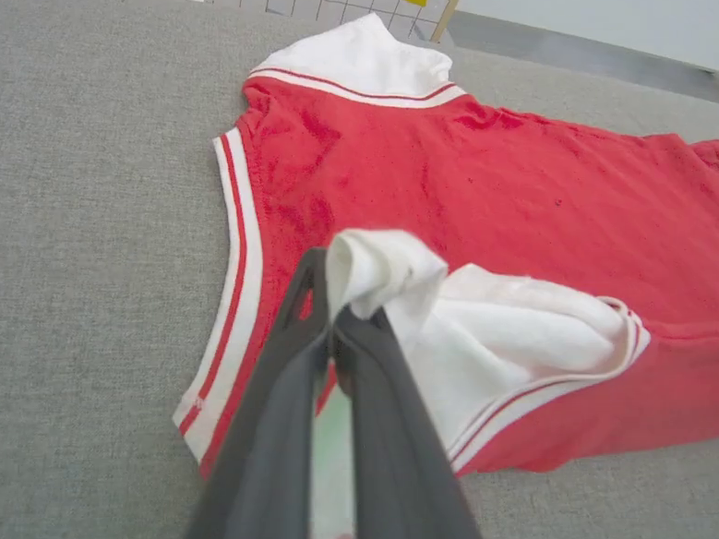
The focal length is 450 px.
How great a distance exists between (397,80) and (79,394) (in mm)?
282

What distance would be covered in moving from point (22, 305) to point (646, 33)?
1543 millimetres

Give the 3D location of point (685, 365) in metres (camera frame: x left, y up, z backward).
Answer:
(-0.175, -0.051, -0.261)

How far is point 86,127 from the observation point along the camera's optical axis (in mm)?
222

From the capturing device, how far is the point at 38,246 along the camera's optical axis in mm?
185

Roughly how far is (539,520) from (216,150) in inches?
9.27

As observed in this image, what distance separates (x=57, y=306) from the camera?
0.581ft

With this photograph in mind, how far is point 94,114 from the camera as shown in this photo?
22.8 centimetres

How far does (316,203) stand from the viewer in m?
0.235

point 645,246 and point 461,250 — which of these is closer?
point 461,250

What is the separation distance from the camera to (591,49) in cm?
125.9

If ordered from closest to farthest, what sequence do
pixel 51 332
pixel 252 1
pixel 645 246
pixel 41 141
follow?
pixel 51 332, pixel 41 141, pixel 645 246, pixel 252 1

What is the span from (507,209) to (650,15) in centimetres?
127.6

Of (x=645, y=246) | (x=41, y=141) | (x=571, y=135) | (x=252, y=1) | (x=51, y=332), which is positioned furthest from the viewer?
(x=252, y=1)

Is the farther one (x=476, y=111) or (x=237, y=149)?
(x=476, y=111)

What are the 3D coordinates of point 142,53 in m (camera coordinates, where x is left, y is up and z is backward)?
(0.140, 0.139, -0.265)

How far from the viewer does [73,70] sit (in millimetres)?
240

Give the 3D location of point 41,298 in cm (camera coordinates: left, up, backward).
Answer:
(13.4, -1.3, -17.6)

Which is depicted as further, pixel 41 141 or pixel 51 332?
pixel 41 141

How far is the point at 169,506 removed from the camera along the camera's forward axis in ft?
0.536

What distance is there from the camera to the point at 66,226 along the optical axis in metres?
0.194

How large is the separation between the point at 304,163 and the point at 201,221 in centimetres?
7.0

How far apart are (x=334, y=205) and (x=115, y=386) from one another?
0.436 feet
